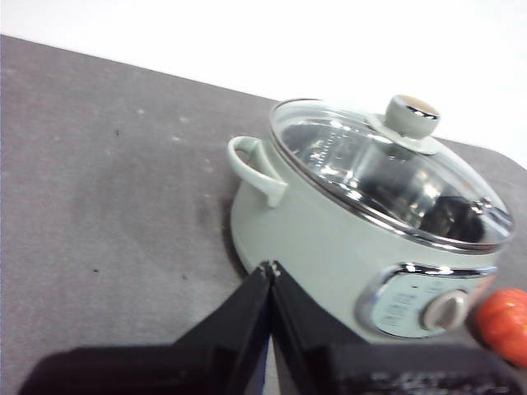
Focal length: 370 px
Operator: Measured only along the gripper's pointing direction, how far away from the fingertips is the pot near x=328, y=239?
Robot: 13.4 cm.
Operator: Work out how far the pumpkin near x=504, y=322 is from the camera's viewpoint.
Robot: 38.2 cm.
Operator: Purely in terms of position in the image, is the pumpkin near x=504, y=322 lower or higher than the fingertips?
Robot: Lower.
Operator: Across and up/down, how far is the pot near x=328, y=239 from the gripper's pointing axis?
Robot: Right 4.4 cm, down 5.4 cm.
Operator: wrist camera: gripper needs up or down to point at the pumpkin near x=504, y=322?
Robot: Down.
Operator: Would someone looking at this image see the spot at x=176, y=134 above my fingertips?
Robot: Yes.
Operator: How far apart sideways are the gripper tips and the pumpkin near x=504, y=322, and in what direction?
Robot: Right 23.9 cm.
